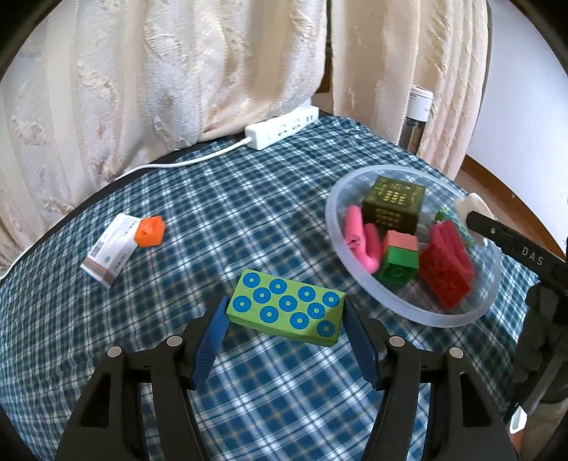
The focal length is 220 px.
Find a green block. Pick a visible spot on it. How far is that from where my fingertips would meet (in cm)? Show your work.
Where the fingertips would meet: pixel (284, 297), depth ≈ 13.1 cm
Green block: pixel (287, 307), depth ≈ 11.0 cm
Ahead = object depth − fingertip depth = 11.0 − 13.1 = -2.1 cm
Right of the fingertips ≈ 0.1 cm
Down from the fingertips ≈ 0.1 cm
Straight-line distance = √(ahead² + right² + down²) = √((-2.1)² + 0.1² + 0.1²) = 2.1 cm
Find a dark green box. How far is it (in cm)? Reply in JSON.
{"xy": [393, 204], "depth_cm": 21.1}
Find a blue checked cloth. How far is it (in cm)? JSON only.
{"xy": [275, 397], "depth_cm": 13.7}
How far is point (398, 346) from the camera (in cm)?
6.9
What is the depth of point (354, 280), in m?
0.201
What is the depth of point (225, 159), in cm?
35.6
